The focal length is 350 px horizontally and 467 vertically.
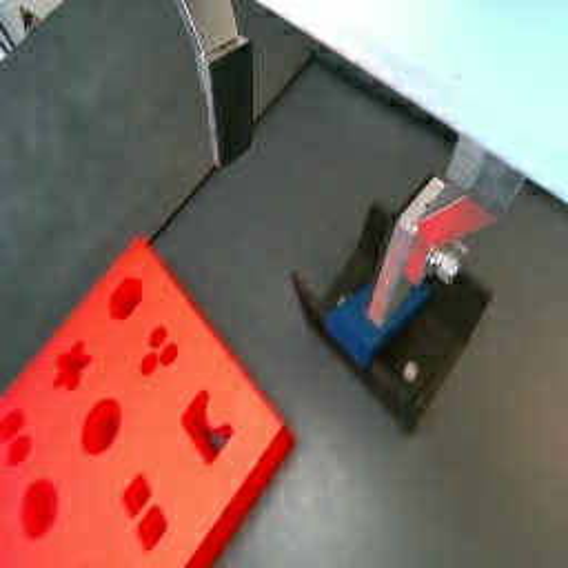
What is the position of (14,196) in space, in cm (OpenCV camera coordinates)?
(-29.1, -7.4, 38.0)

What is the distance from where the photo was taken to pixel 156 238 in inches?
17.23

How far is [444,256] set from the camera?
0.104 m

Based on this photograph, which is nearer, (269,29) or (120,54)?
(120,54)

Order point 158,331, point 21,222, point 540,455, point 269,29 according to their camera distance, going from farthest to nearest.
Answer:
1. point 269,29
2. point 21,222
3. point 158,331
4. point 540,455

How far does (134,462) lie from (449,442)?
25.6cm

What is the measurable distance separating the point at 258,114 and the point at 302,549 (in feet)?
1.250

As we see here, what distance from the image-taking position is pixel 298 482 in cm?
29.4

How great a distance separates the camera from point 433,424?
284 mm

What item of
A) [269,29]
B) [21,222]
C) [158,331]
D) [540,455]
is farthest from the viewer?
[269,29]

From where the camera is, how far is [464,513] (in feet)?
0.843

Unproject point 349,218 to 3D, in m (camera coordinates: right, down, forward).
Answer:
(0.078, -0.055, 0.378)

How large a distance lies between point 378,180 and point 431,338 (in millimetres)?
150

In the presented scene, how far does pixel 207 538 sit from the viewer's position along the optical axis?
254mm

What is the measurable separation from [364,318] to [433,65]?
199 mm

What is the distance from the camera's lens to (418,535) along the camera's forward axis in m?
0.259

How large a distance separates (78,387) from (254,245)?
20.6 cm

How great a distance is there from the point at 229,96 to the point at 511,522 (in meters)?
0.285

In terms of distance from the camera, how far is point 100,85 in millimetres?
398

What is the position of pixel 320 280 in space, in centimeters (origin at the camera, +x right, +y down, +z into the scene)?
(4.4, -0.4, 35.9)

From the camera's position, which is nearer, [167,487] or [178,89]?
[167,487]

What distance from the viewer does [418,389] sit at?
11.40 inches
